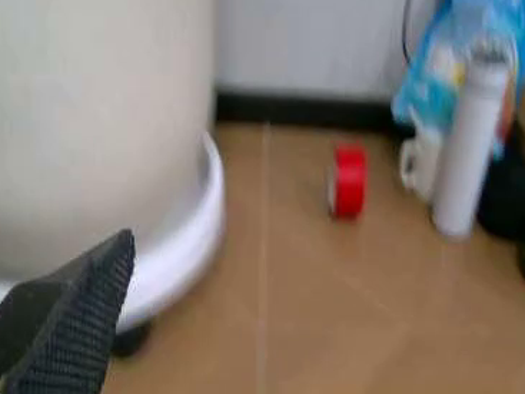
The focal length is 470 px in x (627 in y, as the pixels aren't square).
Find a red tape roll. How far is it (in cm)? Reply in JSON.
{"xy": [348, 181], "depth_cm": 73.8}
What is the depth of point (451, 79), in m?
0.785
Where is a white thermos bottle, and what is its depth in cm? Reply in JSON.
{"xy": [459, 142], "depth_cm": 71.6}
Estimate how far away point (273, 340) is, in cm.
61.6
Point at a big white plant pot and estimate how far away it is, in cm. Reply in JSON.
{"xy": [17, 63], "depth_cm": 37.7}
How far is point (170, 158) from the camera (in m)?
0.503
